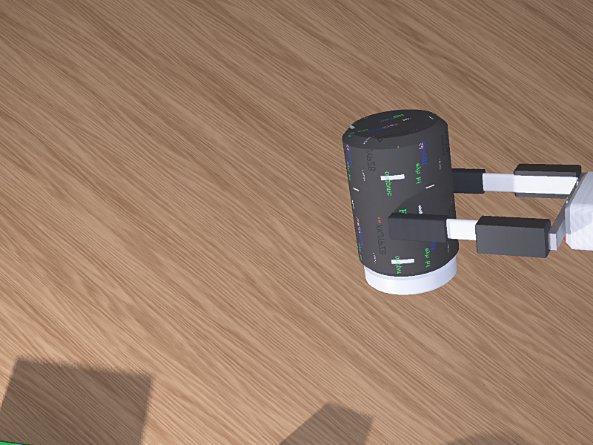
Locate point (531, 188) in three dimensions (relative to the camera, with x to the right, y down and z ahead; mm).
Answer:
(173, -25, 664)

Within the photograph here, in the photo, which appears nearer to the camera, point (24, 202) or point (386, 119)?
point (386, 119)

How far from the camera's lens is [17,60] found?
1.027 m

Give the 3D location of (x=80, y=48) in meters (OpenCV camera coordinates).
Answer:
(-0.246, -0.198, 1.030)

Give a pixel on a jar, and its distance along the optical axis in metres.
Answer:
(400, 182), 0.626 metres

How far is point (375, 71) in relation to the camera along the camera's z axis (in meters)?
1.017

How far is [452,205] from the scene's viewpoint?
65.6 centimetres

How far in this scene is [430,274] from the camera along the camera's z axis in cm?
66.1

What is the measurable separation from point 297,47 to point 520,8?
10.24 inches

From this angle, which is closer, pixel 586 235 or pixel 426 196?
pixel 586 235

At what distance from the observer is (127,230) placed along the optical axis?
0.971 metres

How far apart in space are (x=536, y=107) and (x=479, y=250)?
1.496 feet

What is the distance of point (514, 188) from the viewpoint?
0.670m

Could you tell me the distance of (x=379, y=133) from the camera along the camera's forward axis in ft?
2.078

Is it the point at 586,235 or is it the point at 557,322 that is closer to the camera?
the point at 586,235

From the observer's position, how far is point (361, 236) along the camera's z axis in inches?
26.18

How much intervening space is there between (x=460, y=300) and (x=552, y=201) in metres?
0.150

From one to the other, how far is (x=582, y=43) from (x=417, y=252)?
497mm
